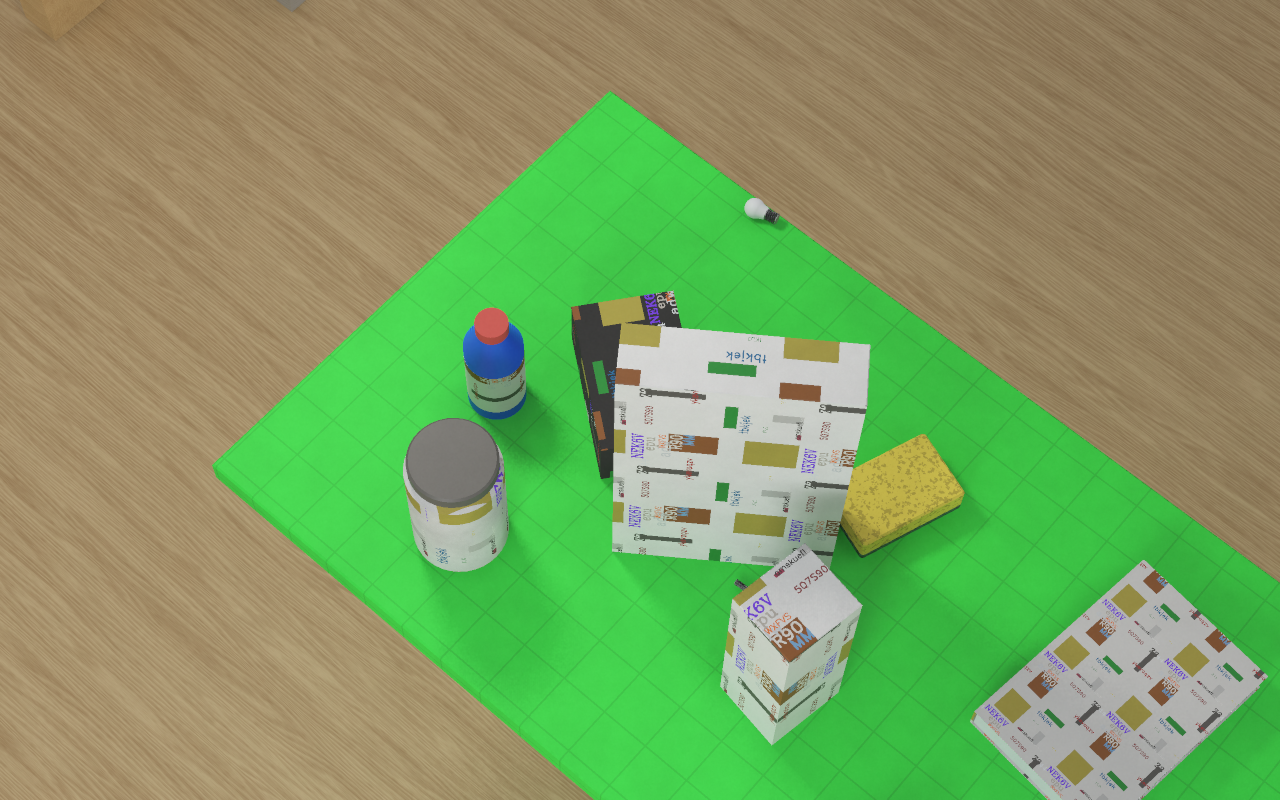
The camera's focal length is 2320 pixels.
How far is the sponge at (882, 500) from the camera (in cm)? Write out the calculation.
True size ≈ 11.1 cm
Endpoints: (840, 522), (946, 467)
Size in the image = √((946 − 840)² + (522 − 467)²) = 119 px
Depth = focal length × true size / size in the image = 2320 × 11.1 / 119 = 216.4 cm
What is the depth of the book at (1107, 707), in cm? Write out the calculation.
True size ≈ 21.5 cm
Endpoints: (1030, 781), (1203, 617)
Size in the image = √((1203 − 1030)² + (781 − 617)²) = 238 px
Depth = focal length × true size / size in the image = 2320 × 21.5 / 238 = 209.6 cm
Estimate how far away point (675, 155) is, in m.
2.259
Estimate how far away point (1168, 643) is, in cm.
200.8
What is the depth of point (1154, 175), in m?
3.158
